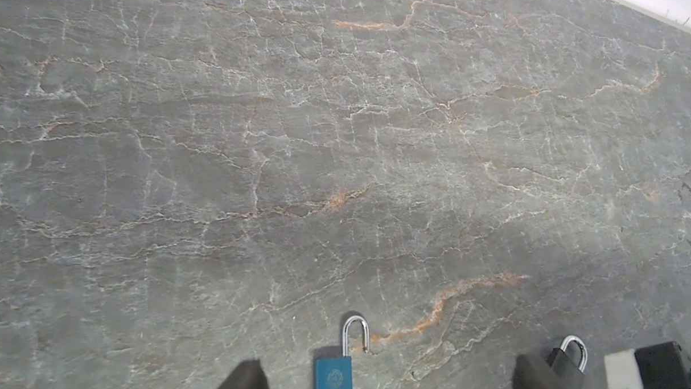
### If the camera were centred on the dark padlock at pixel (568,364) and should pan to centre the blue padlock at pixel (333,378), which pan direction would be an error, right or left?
right

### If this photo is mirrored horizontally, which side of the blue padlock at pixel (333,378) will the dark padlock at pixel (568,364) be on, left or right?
left

